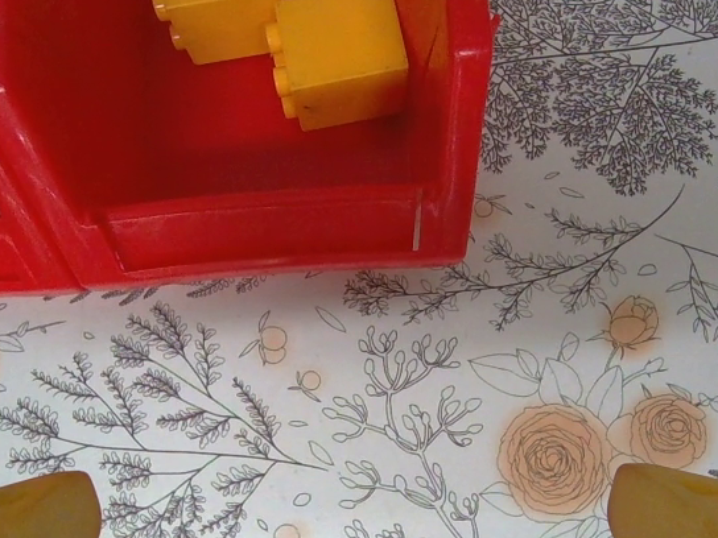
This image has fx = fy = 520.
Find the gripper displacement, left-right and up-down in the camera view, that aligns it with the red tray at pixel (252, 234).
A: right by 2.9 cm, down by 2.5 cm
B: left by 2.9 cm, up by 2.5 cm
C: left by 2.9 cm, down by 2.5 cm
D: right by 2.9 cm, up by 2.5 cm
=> B: left by 2.9 cm, up by 2.5 cm
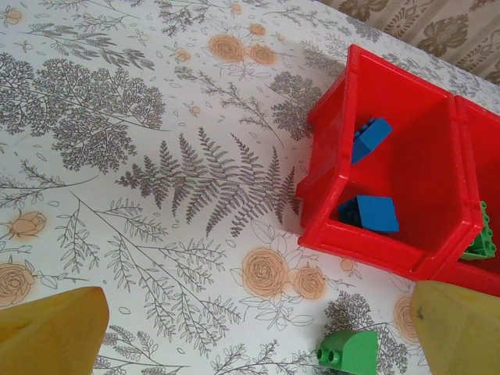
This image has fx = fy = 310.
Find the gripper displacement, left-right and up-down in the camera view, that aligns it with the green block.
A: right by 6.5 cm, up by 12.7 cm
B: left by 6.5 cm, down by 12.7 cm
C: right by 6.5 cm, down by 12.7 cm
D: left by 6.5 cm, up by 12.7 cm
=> C: right by 6.5 cm, down by 12.7 cm
